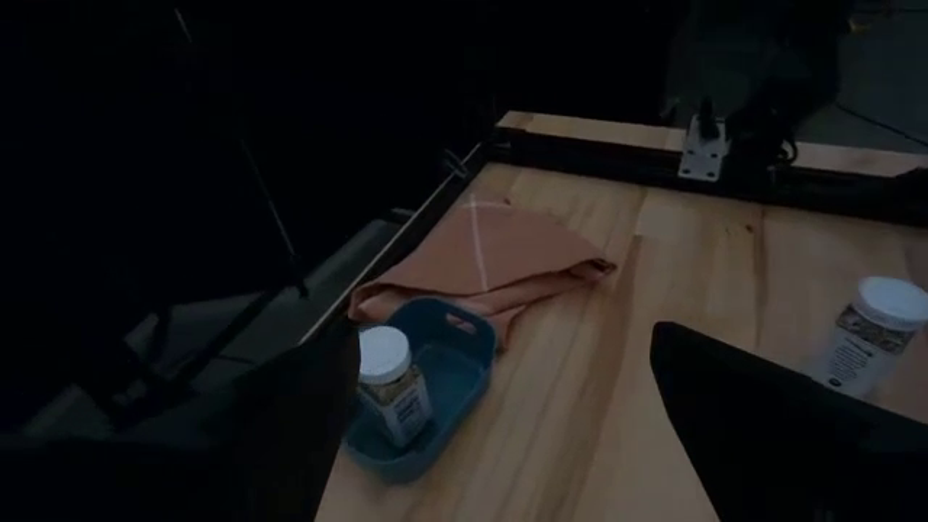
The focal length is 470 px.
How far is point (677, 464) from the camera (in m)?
0.369
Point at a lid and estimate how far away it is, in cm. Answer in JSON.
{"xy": [382, 340], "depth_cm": 35.0}
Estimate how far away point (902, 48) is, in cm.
283.6
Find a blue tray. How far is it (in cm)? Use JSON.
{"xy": [453, 348], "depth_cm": 46.5}
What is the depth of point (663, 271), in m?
0.535
